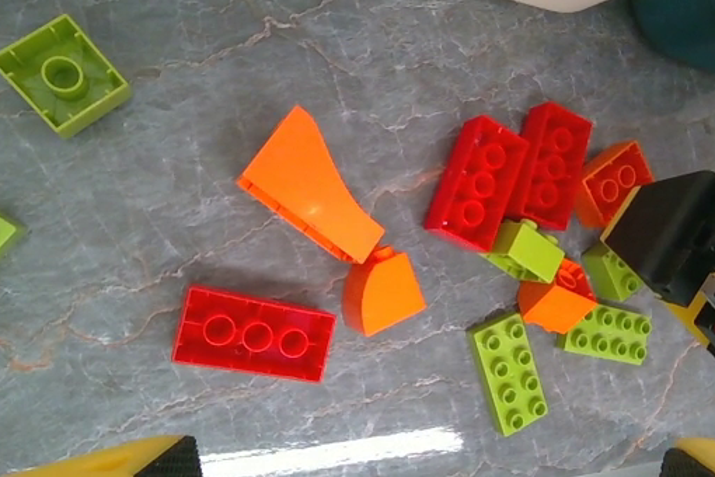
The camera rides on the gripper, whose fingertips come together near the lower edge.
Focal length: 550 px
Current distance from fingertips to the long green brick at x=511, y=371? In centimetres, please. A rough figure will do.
22 cm away.
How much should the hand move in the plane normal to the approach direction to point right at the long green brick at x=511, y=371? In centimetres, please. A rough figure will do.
The alignment correction needed for the long green brick at x=511, y=371 in gripper coordinates is 4 cm right and 12 cm down.
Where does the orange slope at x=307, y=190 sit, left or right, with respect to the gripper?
Easy: left.
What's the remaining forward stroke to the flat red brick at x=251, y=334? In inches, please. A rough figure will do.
The flat red brick at x=251, y=334 is 5 in ahead.
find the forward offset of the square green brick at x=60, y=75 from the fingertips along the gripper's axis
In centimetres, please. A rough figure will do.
Something like 14 cm.
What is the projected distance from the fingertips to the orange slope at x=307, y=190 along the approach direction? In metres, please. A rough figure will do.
Around 0.15 m to go.
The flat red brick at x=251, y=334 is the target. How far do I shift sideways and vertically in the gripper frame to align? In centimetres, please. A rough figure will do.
In the gripper's own frame, pointing the fingers straight at the flat red brick at x=251, y=334 calls for a shift of 8 cm left and 6 cm down.
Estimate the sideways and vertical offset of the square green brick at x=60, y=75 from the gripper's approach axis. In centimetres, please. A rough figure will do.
Move the gripper 14 cm left and 4 cm up.
